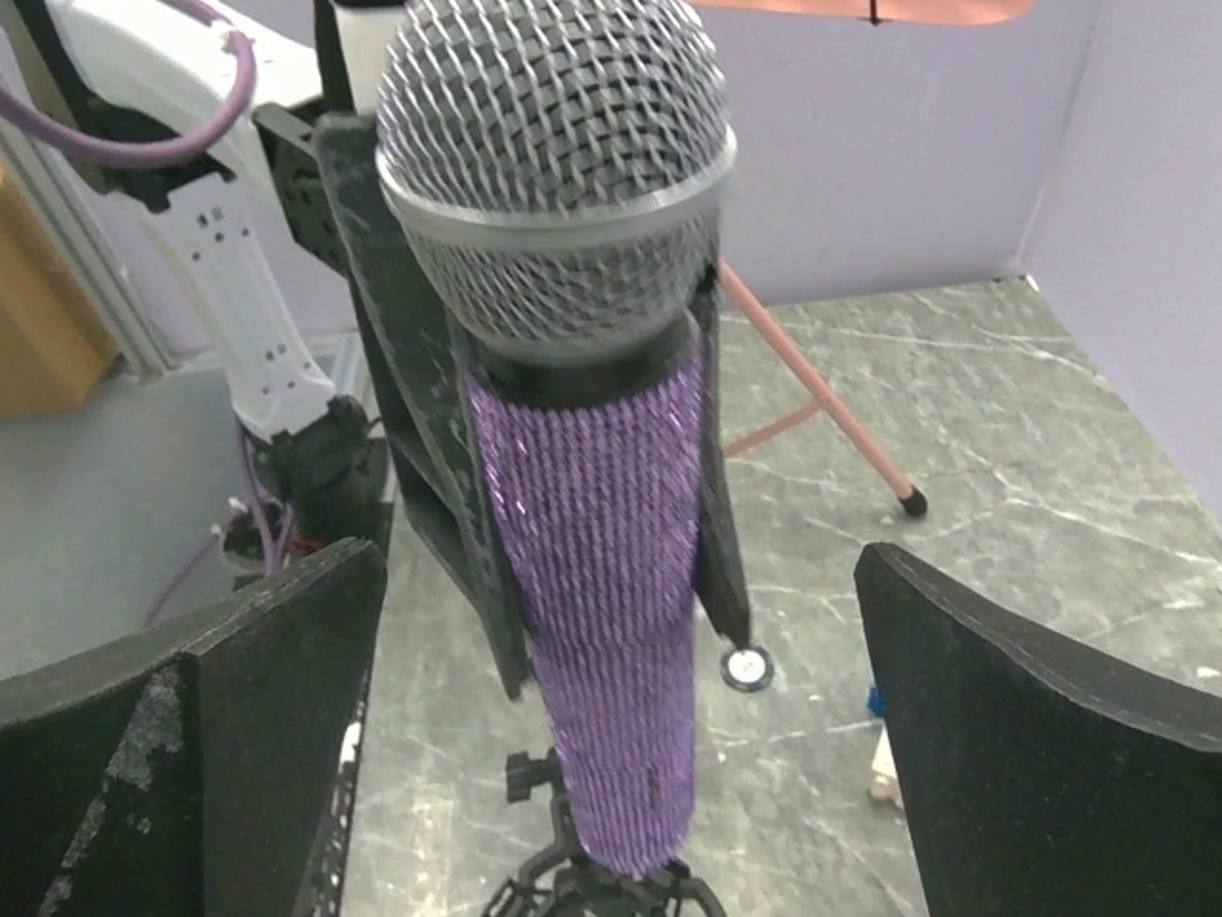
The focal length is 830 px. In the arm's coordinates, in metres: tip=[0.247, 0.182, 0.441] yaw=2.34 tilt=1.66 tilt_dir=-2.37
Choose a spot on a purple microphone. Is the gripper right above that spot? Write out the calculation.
Purple microphone: pixel (556, 138)
Where the gripper would land: (630, 676)
Gap right in the picture ≈ -0.003 m
Gap up in the picture ≈ 0.018 m
Picture right, in the arm's axes = (cos(yaw), sin(yaw)) = (cos(2.34), sin(2.34)) = (-0.696, 0.718)
Picture up, in the arm's axes = (-sin(yaw), cos(yaw)) = (-0.718, -0.696)
Move = gap right · picture right + gap up · picture up = -0.003 · (-0.696, 0.718) + 0.018 · (-0.718, -0.696) = (-0.011, -0.015) m
New position = tip + move = (0.247, 0.182) + (-0.011, -0.015) = (0.236, 0.167) m
Distance to move = √((-0.011)² + (-0.015)²) = 0.019 m
Lined up (within 0.02 m)? 0.019 < 0.02, so yes
